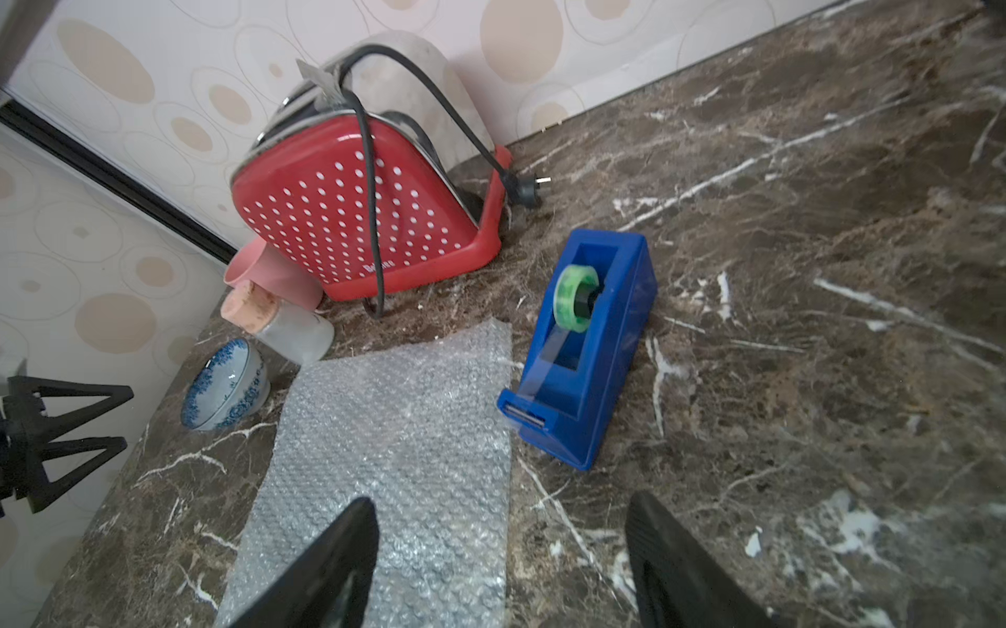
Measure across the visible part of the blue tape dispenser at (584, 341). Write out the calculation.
True size ≈ 7.5 cm
Edge pixels: (537, 323), (631, 360)
Size in the image = sqrt((631 - 537)^2 + (360 - 323)^2) = 101 px
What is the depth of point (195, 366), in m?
0.627
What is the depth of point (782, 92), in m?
0.335
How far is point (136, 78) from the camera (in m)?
0.524
